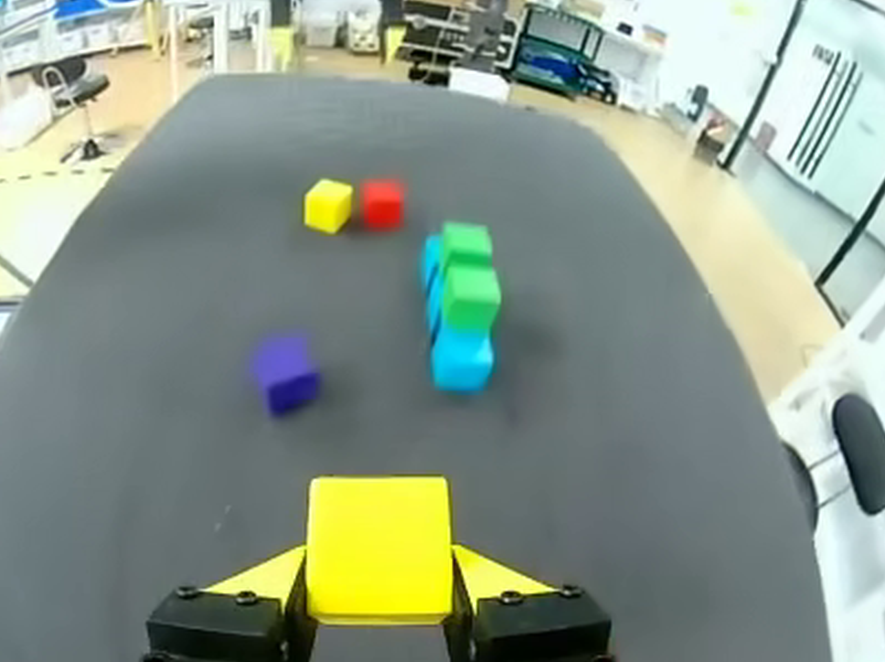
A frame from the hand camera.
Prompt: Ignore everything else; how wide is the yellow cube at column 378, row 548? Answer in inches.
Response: 1.2 in

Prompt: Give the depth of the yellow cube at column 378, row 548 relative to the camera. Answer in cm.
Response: 9.0 cm

